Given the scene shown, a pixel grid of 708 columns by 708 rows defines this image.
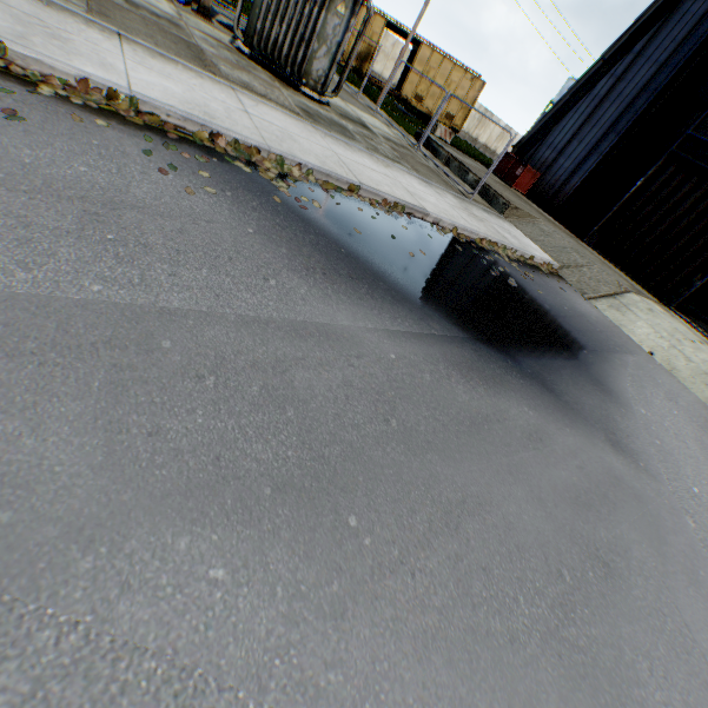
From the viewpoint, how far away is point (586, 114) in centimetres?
1731

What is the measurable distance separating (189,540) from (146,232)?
103 inches

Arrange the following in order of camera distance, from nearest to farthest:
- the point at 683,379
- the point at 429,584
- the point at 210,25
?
the point at 429,584 < the point at 683,379 < the point at 210,25

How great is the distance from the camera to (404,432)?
309 centimetres

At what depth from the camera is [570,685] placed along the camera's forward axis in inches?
88.3

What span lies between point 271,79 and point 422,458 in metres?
11.3

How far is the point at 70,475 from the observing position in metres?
1.77

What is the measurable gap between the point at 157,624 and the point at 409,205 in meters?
7.79

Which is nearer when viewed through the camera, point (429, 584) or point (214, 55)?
point (429, 584)

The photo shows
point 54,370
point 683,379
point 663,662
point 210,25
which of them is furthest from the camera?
point 210,25

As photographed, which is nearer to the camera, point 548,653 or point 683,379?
point 548,653

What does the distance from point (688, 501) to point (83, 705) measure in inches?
250

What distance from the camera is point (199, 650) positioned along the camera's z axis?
61.5 inches

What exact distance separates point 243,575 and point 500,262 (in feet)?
29.6

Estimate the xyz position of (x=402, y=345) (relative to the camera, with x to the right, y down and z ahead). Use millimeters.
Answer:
(525, -92, 4045)

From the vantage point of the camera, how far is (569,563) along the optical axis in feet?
9.69

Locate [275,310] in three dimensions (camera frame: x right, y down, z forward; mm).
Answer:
(-704, -394, 3393)

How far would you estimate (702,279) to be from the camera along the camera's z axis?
1376 centimetres

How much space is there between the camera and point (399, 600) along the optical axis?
82.8 inches

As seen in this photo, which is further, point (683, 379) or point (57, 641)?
point (683, 379)

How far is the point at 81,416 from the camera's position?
197cm

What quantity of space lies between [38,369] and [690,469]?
7.87m

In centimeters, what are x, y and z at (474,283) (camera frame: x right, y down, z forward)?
(222, -131, 688)
